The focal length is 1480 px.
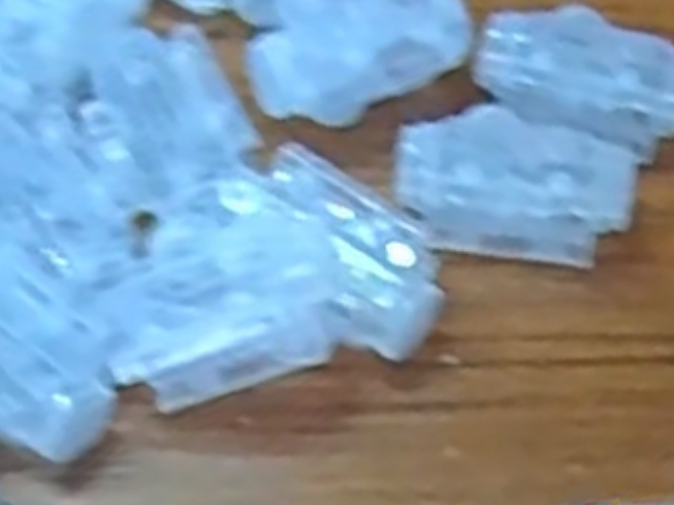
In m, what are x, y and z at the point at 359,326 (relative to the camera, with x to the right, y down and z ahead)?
(0.006, 0.021, 0.413)

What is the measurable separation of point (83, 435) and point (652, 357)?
6.41 inches

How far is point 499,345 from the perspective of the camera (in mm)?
427

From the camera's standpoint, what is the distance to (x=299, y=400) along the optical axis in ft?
1.358

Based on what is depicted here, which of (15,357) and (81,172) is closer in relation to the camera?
(15,357)

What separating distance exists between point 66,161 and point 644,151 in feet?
0.586

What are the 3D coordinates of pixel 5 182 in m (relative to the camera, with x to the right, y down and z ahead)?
(-0.096, -0.020, 0.429)

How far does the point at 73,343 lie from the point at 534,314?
0.441 feet

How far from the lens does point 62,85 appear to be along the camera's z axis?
1.513 feet

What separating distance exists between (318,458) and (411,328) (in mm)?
45

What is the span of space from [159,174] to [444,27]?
4.17 inches

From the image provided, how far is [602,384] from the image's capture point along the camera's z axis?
421 mm

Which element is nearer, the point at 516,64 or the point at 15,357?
the point at 15,357

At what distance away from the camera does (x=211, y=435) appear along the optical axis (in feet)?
1.347

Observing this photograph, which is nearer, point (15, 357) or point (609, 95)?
point (15, 357)

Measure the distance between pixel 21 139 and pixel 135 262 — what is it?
57 mm

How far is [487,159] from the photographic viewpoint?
440mm

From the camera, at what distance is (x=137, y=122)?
44.5 cm

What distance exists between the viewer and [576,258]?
17.48 inches

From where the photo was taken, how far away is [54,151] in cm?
43.8

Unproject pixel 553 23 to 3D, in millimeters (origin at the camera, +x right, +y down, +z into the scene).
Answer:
(70, -74, 476)
